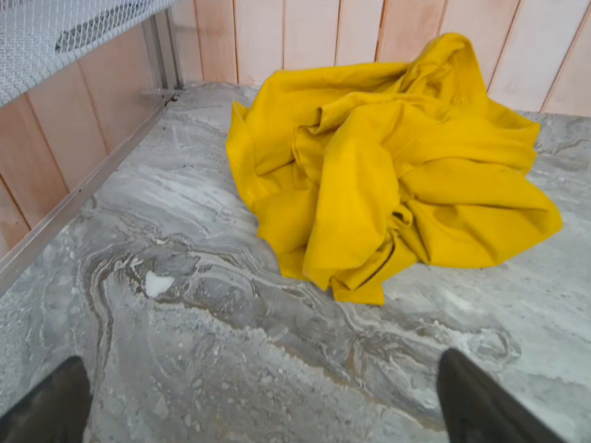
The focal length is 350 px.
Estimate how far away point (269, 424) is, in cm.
18.1
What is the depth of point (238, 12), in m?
0.466
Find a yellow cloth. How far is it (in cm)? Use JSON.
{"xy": [384, 168], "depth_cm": 21.5}
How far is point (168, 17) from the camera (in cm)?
48.0
